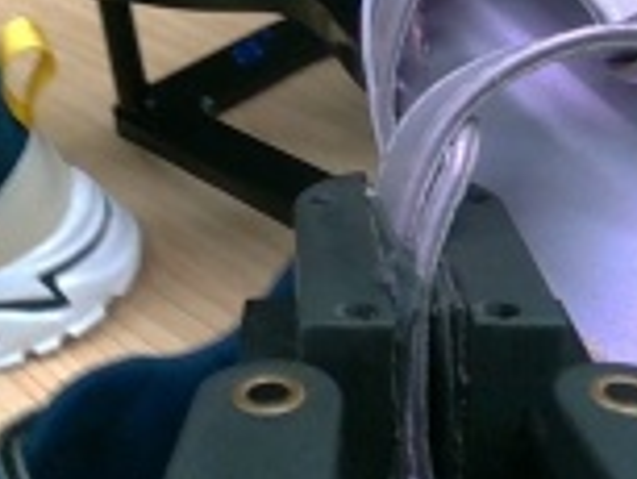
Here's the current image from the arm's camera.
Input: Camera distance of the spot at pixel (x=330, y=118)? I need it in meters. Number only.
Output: 0.450
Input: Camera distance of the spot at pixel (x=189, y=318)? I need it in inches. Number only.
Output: 13.7
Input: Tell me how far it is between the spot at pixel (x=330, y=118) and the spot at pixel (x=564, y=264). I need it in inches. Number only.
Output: 13.5
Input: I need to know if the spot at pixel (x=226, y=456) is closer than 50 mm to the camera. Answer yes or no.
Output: No.
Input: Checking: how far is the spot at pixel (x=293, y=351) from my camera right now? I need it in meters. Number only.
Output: 0.083
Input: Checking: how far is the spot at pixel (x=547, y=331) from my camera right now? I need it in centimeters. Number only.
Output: 7.8
